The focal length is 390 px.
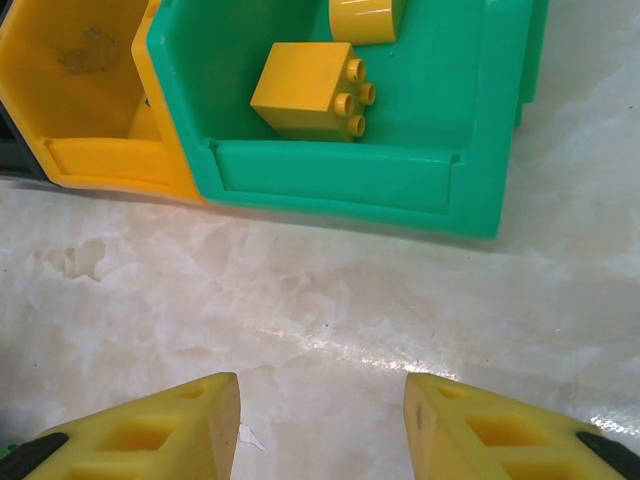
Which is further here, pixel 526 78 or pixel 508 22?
pixel 526 78

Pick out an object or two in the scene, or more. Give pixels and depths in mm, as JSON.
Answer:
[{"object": "green container", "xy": [340, 180], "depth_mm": 138}]

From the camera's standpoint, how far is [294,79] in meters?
0.164

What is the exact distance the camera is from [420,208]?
128 millimetres

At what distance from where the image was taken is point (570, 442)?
61 mm

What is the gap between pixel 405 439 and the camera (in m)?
0.142

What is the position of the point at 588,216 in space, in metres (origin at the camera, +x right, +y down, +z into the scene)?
(0.094, -0.010, 0.137)

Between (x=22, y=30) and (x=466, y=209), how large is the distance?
233mm

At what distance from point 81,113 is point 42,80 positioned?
0.025m

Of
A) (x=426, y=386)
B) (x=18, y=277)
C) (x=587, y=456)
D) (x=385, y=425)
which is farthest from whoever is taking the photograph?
(x=18, y=277)

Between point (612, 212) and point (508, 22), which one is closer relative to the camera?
point (508, 22)

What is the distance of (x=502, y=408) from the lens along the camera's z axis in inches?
2.81

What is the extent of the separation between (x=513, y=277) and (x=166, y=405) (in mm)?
122

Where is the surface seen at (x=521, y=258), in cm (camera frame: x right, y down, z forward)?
(7.3, 0.5, 14.2)

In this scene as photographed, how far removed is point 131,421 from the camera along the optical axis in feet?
0.227

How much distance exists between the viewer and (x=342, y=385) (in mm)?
157

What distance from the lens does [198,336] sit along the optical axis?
0.194 metres

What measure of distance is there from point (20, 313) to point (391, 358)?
25.6 centimetres
